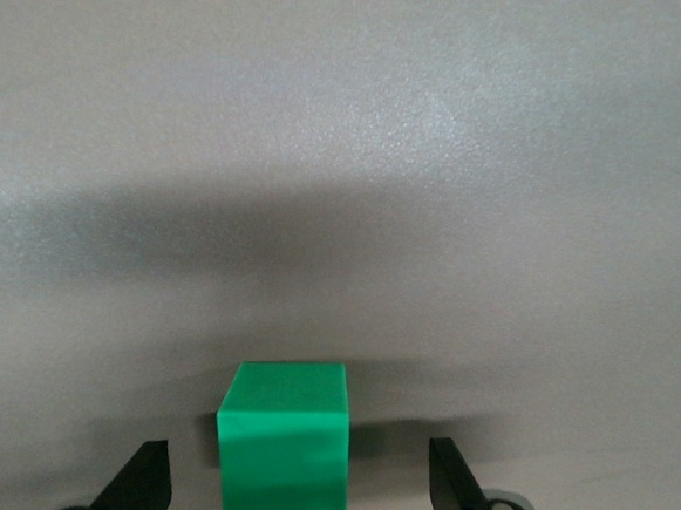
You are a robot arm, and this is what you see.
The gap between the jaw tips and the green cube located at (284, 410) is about 5 cm.
